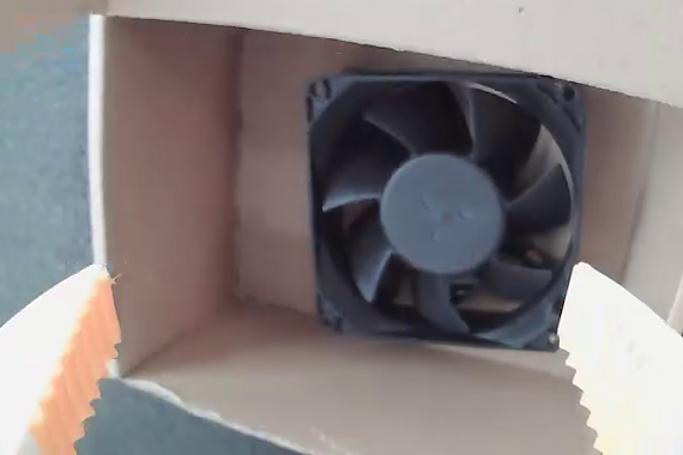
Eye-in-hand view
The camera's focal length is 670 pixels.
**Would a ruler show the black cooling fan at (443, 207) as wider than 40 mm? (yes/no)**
Yes

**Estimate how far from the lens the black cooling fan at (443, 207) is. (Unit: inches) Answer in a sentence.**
The camera sees the black cooling fan at (443, 207) at a depth of 9 in.

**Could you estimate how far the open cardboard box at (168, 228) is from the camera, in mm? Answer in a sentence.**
The estimated depth of the open cardboard box at (168, 228) from the camera is 230 mm.

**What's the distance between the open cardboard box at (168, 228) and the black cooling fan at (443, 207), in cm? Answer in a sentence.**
distance from the open cardboard box at (168, 228) to the black cooling fan at (443, 207) is roughly 10 cm

